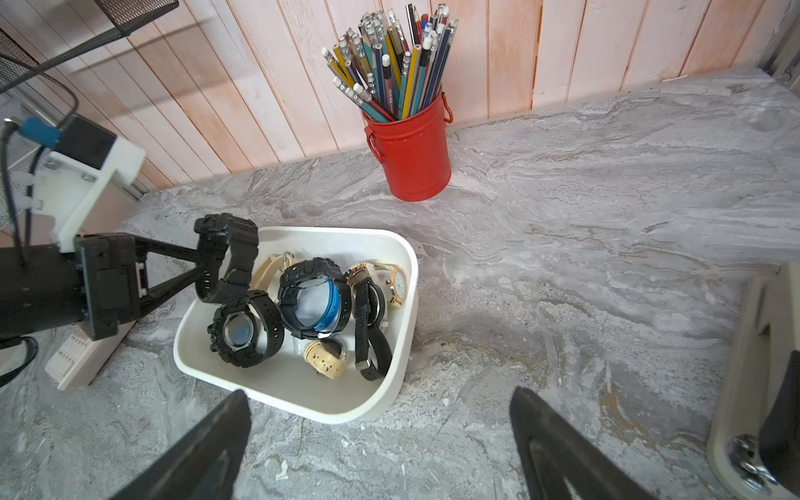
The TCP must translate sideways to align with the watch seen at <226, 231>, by 15.1 centimeters left.
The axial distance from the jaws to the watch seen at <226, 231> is 18.0 centimeters.
